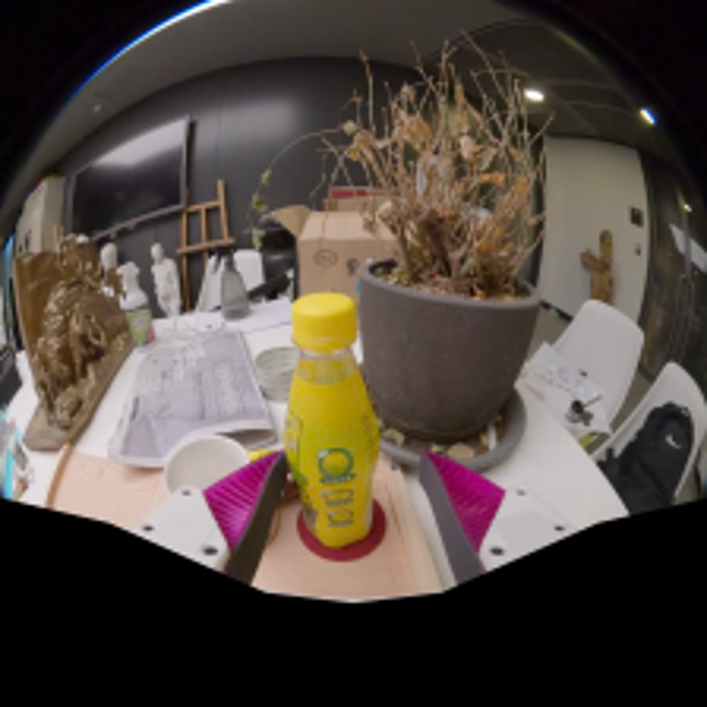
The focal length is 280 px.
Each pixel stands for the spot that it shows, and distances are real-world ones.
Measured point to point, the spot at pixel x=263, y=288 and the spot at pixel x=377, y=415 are 1255mm apart.
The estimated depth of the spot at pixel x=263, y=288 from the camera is 1425mm.
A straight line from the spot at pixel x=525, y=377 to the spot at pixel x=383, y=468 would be 910mm long.
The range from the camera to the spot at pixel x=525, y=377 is 939mm.
